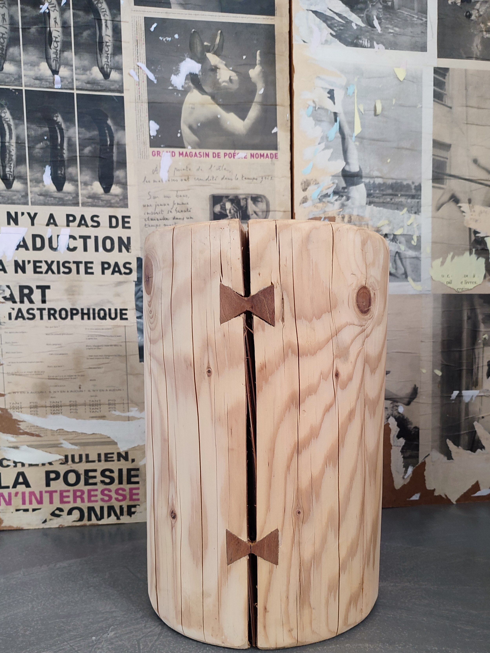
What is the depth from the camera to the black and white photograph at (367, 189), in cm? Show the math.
Opposite edges: (410, 69), (410, 293)
Physical size across the view ≈ 41.2 cm
Size in pixels = 293 - 69 = 224 px
Focal length ≈ 540 px
Distance from the camera = focal length × physical size / size in pixels = 540 × 41.2 / 224 = 99.3 cm
